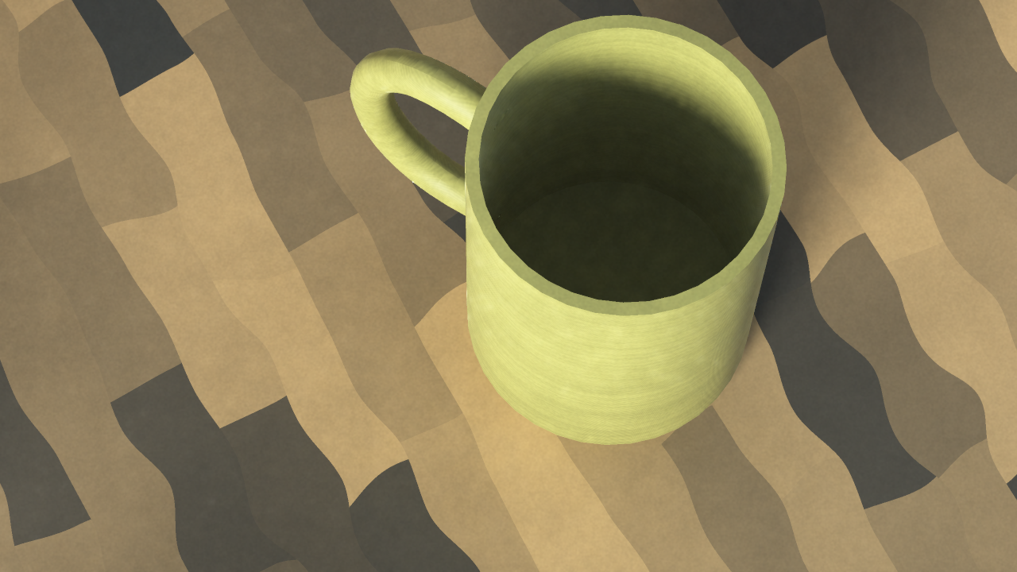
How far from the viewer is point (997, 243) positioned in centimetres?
79.5

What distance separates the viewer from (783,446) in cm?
77.8

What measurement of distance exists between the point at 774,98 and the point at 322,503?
0.499 feet

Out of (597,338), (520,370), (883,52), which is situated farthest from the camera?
(883,52)

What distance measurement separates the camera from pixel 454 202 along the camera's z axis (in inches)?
30.32

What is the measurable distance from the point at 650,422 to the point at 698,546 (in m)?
0.033

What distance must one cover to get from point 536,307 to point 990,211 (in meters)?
0.153

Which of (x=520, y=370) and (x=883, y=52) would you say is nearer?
(x=520, y=370)

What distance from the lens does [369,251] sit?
2.602 feet

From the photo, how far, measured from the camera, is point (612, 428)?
765 millimetres

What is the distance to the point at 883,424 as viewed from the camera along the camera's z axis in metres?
0.780

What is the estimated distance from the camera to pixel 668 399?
0.750 meters

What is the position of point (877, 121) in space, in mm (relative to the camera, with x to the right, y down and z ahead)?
(92, -41, 805)

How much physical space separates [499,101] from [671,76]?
0.045 metres

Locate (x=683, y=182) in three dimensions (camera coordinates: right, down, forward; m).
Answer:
(0.042, -0.025, 0.780)

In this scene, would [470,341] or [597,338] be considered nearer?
[597,338]

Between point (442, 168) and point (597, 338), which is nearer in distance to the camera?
point (597, 338)

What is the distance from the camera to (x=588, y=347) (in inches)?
27.84

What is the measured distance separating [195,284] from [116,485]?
5.3cm

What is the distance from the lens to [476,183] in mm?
693

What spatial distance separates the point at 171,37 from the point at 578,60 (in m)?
0.137

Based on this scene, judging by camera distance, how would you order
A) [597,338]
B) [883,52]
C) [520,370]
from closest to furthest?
[597,338] < [520,370] < [883,52]

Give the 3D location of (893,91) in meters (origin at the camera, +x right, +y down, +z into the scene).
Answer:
(0.096, -0.048, 0.808)
